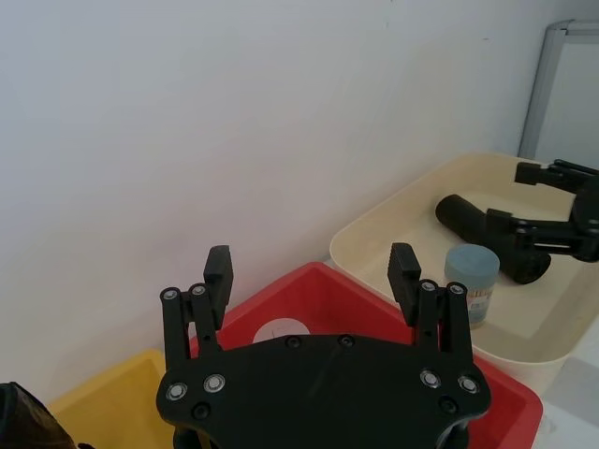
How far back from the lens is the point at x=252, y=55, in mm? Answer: 329 mm.
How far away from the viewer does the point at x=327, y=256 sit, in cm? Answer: 52.9 cm.
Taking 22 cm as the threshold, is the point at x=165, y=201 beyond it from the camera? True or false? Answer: True.
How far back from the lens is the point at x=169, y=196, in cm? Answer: 34.6 cm.
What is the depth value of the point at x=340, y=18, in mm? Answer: 365 mm.
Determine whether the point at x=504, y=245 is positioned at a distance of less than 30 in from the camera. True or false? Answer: True.
